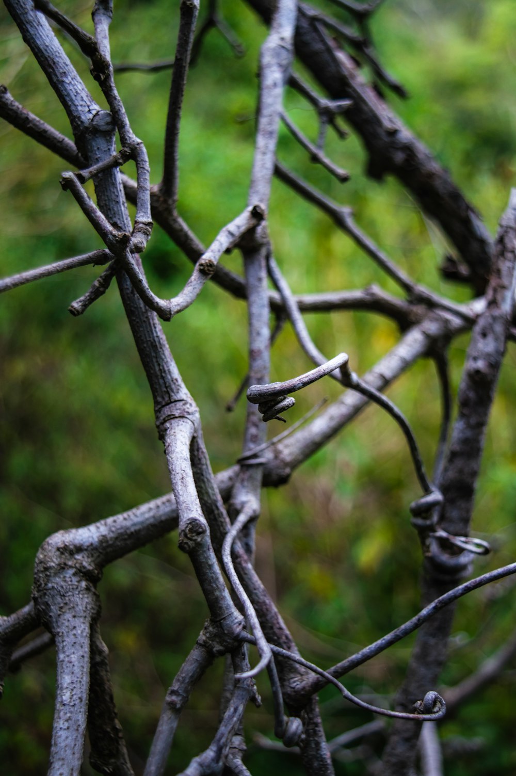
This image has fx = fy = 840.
Estimate the distance between the camera and the curled tendril at pixel (280, 390). No need to be exact.
=> 35 centimetres
Test: the knot on branch at pixel (64, 580) width greater than 5 centimetres?
=> nope
what is distance between the thin twig at pixel (243, 594) and the knot on branch at pixel (64, 580)
No need to be exact.
=> 10 centimetres
What does the knot on branch at pixel (64, 580) measure lengthwise? No need to be exact.
=> 5 centimetres
